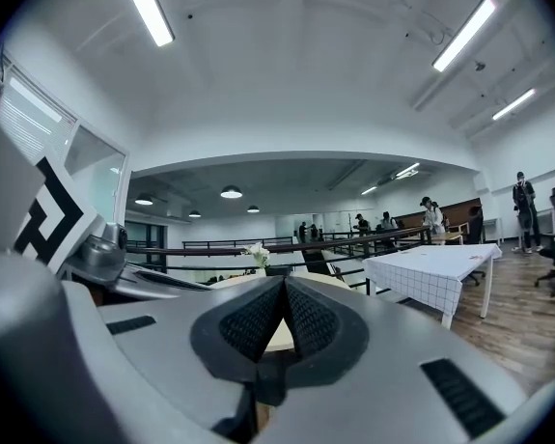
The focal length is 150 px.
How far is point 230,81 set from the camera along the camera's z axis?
1369 millimetres

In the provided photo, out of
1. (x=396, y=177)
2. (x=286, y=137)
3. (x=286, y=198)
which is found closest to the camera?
(x=286, y=137)

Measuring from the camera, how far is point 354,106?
139.2cm

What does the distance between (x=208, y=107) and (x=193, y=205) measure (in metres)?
4.38

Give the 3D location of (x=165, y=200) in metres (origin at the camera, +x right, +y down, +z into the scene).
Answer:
(-2.958, -0.518, 3.333)

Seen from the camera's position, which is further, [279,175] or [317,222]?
[317,222]

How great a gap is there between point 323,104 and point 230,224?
4598mm

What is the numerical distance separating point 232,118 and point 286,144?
69.4 cm

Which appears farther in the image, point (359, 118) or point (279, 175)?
point (279, 175)

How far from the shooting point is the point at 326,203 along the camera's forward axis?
201.63 inches

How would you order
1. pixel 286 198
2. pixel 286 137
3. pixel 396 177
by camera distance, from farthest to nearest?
pixel 286 198
pixel 396 177
pixel 286 137

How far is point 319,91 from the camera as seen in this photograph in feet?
4.53

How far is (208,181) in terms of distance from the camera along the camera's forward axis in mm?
4074

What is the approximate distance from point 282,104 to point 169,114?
4.792ft

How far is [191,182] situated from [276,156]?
12.045 ft

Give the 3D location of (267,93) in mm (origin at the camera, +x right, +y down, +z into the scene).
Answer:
(-141, -1530, 1367)

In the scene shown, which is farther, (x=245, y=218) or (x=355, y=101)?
(x=245, y=218)

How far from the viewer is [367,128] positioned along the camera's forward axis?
1.38 metres

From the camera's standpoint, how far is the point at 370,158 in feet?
4.86

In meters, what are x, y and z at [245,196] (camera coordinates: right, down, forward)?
(-1.142, -0.902, 5.097)

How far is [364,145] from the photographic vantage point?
1362 mm

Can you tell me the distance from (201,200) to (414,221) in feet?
23.18

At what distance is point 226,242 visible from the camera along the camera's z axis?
16.771 ft
